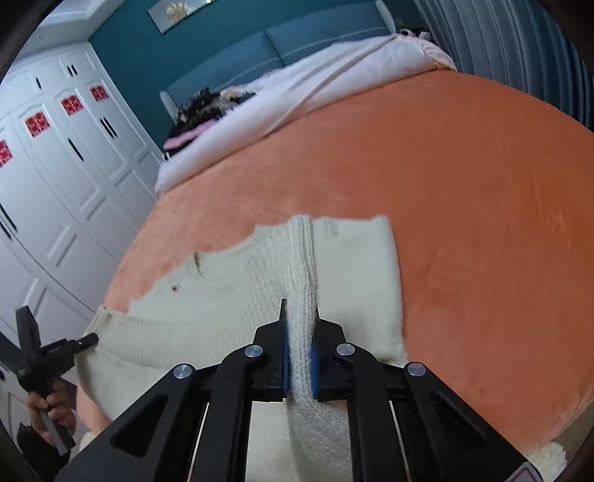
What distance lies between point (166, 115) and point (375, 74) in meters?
1.684

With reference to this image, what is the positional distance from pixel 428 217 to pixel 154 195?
195.9cm

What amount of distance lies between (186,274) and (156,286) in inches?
3.83

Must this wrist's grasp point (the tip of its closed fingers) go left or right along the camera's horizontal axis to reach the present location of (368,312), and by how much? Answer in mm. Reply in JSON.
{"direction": "right", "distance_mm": 62}

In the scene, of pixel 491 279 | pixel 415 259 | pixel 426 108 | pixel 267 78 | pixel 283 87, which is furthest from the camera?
pixel 267 78

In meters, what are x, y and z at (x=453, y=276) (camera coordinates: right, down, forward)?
(0.155, 0.026, 0.191)

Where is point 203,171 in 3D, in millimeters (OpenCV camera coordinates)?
(-409, -344, 888)

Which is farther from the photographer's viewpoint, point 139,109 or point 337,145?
point 139,109

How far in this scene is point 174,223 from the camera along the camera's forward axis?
24.48 inches

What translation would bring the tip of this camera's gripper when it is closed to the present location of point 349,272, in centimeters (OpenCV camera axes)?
(5.2, -1.4, 10.7)

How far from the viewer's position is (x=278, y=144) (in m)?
0.669

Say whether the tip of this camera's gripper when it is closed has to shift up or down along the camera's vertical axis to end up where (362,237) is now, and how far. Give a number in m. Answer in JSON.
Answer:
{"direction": "up", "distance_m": 0.051}

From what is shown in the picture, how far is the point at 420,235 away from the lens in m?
0.240

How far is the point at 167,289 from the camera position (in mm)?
359

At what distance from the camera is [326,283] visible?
239mm

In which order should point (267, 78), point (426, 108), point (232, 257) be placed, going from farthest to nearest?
point (267, 78) > point (426, 108) > point (232, 257)

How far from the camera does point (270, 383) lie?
66 millimetres

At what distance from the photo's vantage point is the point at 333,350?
8.0 centimetres

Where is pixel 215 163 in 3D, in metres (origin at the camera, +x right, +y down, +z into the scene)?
(-0.348, -0.368, 0.872)

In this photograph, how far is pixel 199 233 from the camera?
1.608ft

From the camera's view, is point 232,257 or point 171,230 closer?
point 232,257

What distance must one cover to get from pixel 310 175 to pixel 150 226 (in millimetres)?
659

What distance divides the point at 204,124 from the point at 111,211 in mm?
901

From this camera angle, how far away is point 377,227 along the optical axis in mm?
262

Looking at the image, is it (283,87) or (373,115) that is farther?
(283,87)

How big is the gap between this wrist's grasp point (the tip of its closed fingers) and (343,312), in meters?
0.090

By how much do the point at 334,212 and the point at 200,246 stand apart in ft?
0.932
